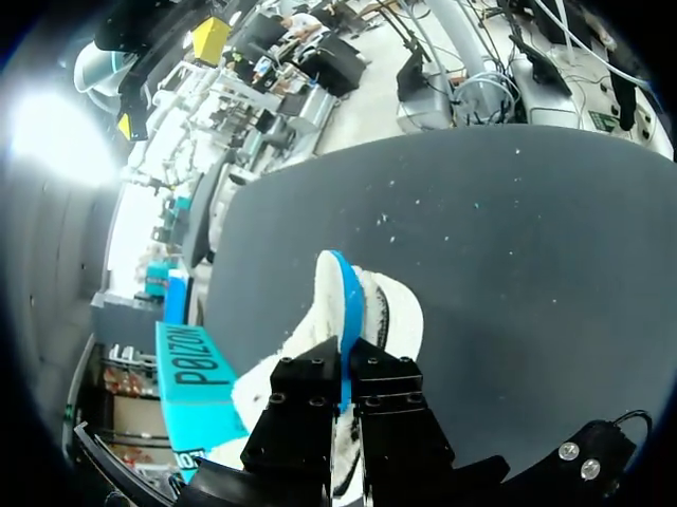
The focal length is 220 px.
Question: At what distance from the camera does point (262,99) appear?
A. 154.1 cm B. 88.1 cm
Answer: A

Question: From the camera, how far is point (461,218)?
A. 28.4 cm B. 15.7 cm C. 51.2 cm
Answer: B

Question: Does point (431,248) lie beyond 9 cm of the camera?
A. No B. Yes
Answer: B

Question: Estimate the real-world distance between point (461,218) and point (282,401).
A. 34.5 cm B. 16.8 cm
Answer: B

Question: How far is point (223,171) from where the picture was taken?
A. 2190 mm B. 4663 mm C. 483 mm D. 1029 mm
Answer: D

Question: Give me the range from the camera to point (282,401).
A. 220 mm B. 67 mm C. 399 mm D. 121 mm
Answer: B

